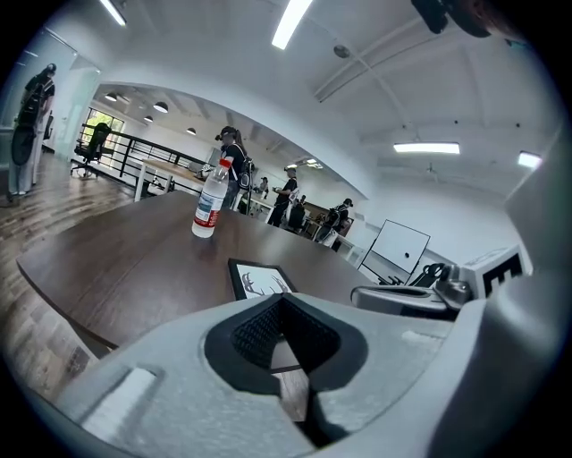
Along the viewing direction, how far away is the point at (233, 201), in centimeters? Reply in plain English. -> It's 165 cm away.
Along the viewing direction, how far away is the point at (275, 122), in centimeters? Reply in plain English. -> It's 227 cm away.
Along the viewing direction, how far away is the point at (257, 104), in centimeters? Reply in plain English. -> It's 205 cm away.
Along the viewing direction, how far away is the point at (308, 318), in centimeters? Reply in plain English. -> It's 7 cm away.
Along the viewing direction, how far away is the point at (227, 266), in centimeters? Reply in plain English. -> It's 30 cm away.
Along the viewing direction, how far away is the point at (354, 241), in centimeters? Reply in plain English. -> It's 378 cm away.
